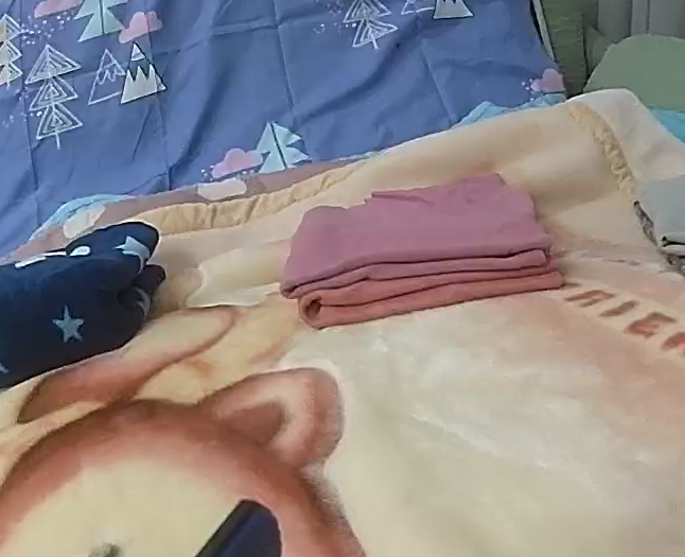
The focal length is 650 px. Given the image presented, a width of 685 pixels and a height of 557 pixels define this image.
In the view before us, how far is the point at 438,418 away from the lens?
0.36 metres

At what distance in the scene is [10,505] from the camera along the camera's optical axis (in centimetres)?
35.4

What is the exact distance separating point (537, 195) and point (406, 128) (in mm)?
465

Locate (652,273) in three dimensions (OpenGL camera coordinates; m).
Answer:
(0.229, 0.006, -0.449)

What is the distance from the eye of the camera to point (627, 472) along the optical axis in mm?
293

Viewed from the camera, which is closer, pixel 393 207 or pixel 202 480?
pixel 202 480

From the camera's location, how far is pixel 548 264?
1.525 feet

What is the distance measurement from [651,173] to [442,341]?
1.541 feet

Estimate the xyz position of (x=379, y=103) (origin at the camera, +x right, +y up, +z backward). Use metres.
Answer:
(0.055, 0.307, -1.135)

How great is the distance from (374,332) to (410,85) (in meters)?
0.80

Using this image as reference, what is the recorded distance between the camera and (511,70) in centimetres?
117.1

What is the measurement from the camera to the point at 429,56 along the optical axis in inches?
45.72

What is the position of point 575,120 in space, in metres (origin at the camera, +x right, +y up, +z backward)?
(0.281, 0.201, -0.764)

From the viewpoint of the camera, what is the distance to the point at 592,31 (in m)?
1.41

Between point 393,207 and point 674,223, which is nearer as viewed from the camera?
point 674,223

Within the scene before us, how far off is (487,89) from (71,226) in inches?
29.88

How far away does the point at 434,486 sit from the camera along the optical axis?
12.64 inches

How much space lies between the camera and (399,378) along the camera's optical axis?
40.3cm

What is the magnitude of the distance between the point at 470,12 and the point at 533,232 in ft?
2.75

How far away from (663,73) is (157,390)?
1.05 m

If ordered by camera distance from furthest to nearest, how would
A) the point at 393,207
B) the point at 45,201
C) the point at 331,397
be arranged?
the point at 45,201, the point at 393,207, the point at 331,397

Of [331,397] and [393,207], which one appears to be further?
[393,207]

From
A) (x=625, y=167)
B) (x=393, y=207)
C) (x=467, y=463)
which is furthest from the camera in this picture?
(x=625, y=167)
